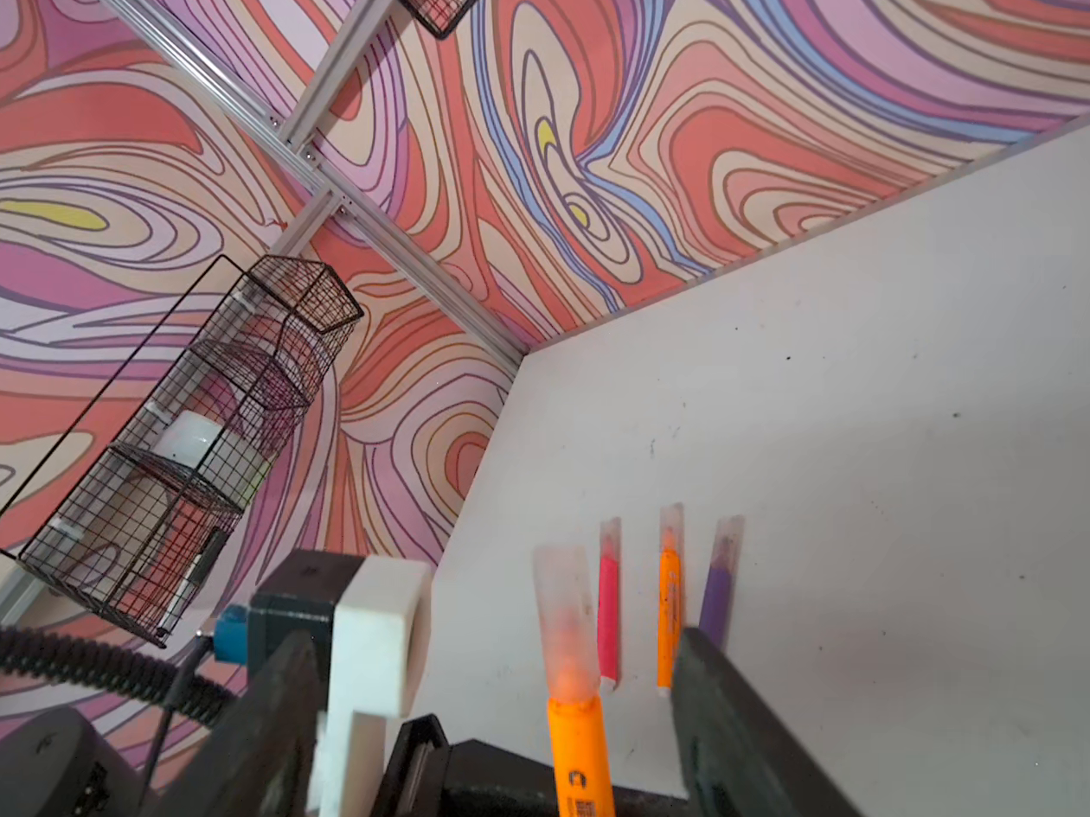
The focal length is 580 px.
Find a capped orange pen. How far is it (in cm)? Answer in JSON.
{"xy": [670, 602], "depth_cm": 43.0}
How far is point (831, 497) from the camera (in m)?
0.40
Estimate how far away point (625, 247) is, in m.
0.73
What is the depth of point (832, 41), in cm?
48.9
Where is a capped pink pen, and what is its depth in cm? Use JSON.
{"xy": [610, 602], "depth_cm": 47.6}
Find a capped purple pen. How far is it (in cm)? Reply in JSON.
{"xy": [720, 584], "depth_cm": 40.8}
